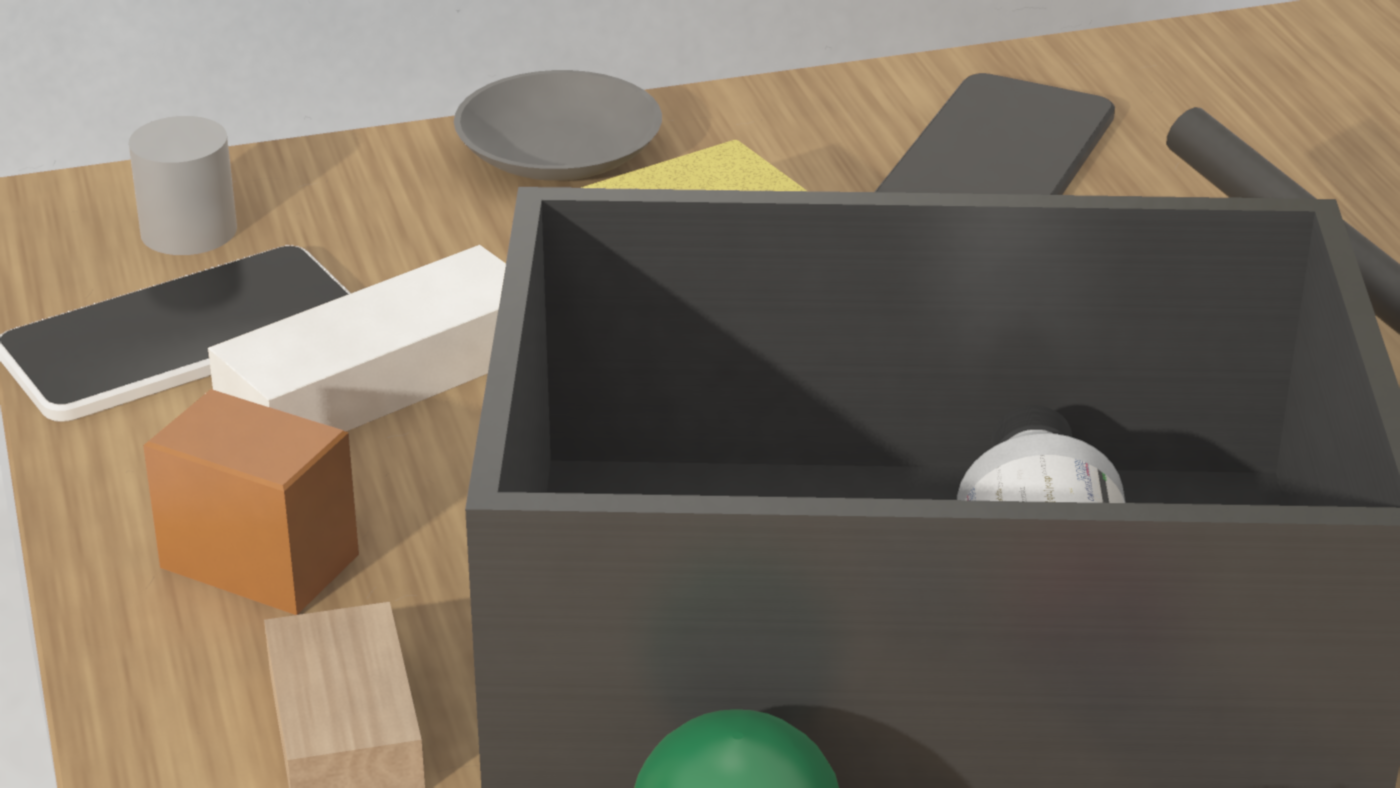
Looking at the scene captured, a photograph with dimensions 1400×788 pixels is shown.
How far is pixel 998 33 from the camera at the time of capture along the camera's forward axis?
1571 mm

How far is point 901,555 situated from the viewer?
0.84 meters

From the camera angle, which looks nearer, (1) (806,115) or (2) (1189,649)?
(2) (1189,649)

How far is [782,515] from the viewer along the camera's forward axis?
831 mm

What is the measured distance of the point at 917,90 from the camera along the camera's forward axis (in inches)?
51.98

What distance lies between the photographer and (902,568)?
0.84 m

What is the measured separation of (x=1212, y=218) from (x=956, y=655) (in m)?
0.22

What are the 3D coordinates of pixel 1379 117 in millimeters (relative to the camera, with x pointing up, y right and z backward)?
(132, 326, -1298)

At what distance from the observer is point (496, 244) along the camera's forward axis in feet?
3.93

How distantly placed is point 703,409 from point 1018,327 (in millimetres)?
125

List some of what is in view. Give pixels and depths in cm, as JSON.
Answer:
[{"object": "block", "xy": [252, 500], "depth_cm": 95.8}]

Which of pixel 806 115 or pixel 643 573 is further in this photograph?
pixel 806 115

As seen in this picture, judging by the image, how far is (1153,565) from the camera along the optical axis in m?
0.84

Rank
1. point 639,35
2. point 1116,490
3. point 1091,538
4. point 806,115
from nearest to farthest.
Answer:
1. point 1091,538
2. point 1116,490
3. point 806,115
4. point 639,35

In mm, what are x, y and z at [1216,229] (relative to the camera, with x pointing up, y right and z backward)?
(60, 189, -991)

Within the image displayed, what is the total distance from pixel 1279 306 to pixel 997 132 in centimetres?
28.5

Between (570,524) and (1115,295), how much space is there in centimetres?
27.1

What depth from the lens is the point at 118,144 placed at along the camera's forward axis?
57.03 inches
